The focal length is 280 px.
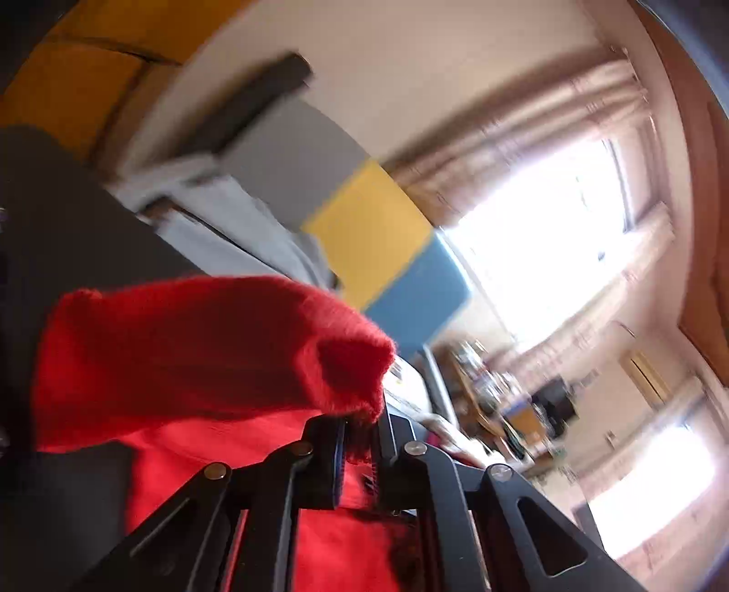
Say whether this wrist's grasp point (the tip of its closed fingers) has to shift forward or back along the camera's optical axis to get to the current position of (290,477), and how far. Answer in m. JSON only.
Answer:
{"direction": "back", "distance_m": 0.063}

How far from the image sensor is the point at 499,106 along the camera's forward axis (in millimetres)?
807

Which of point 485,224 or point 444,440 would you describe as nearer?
point 444,440

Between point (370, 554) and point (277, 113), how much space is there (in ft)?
3.50

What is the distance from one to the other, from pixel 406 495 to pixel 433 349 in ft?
5.47

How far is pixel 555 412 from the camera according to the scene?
216.4cm

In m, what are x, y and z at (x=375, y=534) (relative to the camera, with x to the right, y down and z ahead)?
(0.023, 0.283, 0.287)

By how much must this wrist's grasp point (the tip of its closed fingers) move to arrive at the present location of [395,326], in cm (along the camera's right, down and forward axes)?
(15.4, 0.0, 101.6)

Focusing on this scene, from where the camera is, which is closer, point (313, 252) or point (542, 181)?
point (313, 252)

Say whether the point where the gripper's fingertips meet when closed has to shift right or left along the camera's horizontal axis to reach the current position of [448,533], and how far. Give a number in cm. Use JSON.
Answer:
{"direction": "right", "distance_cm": 2.1}

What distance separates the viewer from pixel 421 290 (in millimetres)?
1109

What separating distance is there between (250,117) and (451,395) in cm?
161.2

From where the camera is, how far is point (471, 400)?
1345 mm

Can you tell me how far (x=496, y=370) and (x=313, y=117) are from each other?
178.1 centimetres

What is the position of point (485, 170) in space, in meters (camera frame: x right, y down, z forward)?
(0.505, -0.581, 0.921)

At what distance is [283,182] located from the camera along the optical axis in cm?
79.1

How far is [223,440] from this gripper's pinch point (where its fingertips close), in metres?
0.19

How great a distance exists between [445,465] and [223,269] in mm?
599

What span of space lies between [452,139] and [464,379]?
1223 mm

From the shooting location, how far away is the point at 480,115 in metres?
0.85

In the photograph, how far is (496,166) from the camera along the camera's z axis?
906 millimetres

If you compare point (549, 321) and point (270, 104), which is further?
point (549, 321)

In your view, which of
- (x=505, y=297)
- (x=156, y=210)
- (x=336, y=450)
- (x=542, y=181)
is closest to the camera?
(x=336, y=450)

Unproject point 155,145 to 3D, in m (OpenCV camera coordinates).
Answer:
(-0.861, -0.735, 0.789)

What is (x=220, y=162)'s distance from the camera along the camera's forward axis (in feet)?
2.32

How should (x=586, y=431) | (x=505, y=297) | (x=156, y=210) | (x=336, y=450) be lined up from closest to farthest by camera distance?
(x=336, y=450) < (x=156, y=210) < (x=505, y=297) < (x=586, y=431)

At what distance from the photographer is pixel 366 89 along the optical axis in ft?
2.70
